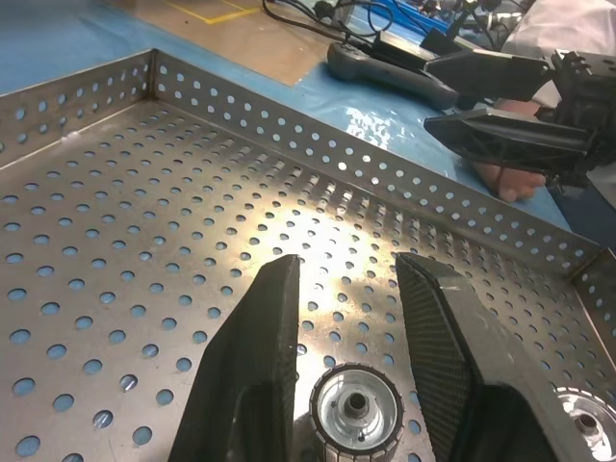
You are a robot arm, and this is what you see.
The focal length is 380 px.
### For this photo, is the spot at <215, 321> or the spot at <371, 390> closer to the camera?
spot at <371, 390>

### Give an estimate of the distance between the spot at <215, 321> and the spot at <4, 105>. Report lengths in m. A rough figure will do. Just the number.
0.15

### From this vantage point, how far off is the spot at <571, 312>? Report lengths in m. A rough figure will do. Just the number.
0.28

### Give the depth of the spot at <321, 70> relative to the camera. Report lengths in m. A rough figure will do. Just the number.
0.53

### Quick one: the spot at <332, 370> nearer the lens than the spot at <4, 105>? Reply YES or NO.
YES

